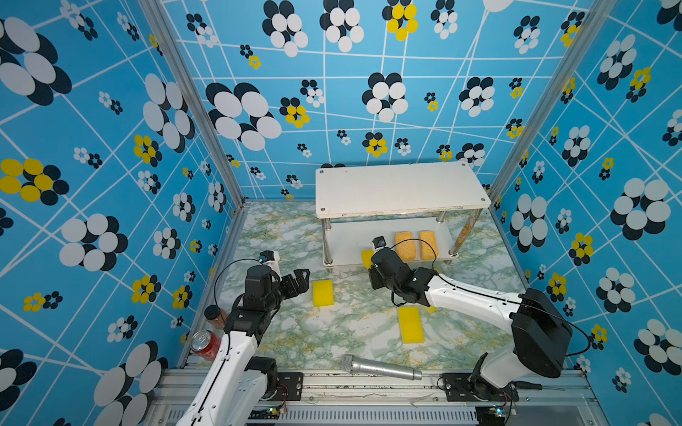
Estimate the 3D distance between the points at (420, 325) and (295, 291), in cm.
43.8
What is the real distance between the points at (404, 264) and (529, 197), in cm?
69.1
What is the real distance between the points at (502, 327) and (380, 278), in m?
0.332
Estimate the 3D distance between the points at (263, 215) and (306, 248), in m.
0.278
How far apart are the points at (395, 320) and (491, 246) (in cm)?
51.7
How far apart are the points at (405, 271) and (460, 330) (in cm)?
37.9
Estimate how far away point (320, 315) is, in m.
0.892
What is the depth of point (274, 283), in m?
0.712
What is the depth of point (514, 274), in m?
0.986
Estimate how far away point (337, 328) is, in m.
0.863
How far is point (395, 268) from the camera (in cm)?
64.5
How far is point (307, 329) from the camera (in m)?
0.863
